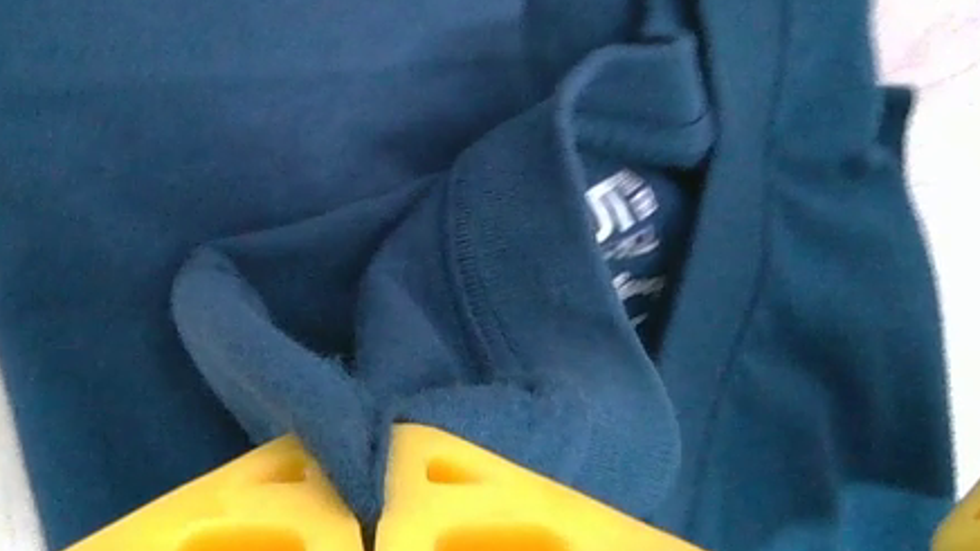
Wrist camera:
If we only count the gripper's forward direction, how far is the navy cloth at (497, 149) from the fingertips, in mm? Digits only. 70
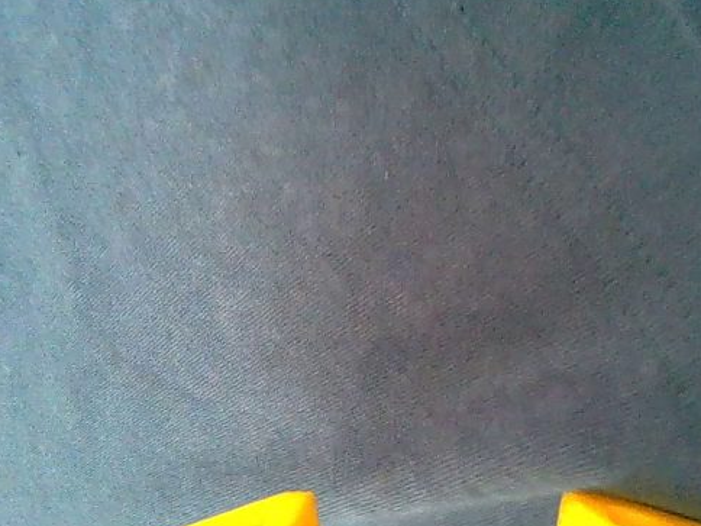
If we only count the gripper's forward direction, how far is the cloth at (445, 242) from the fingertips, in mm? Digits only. 15
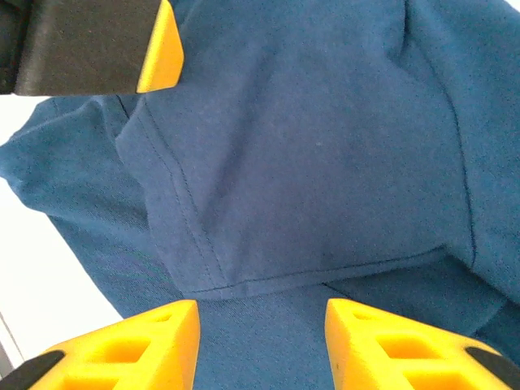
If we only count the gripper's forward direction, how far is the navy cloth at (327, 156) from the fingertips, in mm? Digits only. 80
